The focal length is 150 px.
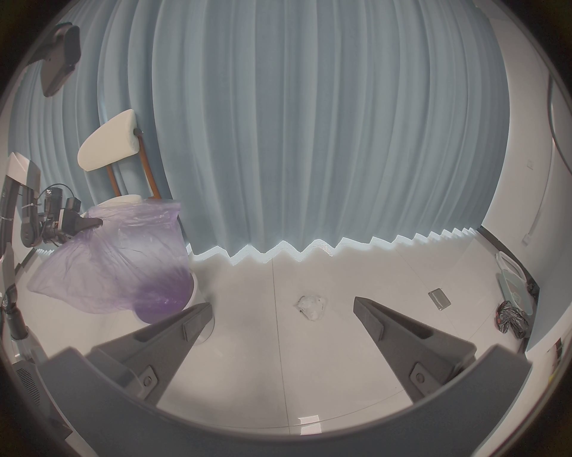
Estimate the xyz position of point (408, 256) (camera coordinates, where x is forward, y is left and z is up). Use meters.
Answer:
(0.782, -0.734, -0.159)

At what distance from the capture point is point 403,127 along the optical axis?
0.51 metres

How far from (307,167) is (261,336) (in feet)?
2.15

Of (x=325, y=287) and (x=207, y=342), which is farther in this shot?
(x=325, y=287)

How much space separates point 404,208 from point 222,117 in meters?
0.98

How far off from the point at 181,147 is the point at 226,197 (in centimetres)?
29.5

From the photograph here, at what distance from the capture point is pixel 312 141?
52.7 cm

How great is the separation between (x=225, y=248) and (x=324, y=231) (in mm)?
540

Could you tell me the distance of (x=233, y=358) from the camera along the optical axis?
417 mm

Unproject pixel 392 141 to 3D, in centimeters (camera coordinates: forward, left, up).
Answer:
(55.4, -47.1, 39.2)

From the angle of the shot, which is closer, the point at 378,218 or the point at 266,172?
the point at 266,172

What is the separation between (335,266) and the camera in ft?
2.50

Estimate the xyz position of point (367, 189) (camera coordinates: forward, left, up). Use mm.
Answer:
(690, -392, 195)

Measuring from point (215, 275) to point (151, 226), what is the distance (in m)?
0.48

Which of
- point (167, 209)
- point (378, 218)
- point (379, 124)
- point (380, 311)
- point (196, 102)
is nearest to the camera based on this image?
point (380, 311)

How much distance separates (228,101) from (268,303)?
81.5 centimetres

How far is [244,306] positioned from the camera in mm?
591

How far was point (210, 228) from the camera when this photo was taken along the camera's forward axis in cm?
78.8

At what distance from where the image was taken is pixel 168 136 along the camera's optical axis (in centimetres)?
46.7

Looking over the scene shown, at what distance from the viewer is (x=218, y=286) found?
66.1 cm

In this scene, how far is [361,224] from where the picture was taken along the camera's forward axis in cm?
80.8

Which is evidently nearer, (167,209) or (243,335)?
(167,209)

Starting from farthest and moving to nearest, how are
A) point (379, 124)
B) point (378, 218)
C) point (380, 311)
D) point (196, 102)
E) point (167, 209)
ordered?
point (378, 218), point (379, 124), point (196, 102), point (167, 209), point (380, 311)
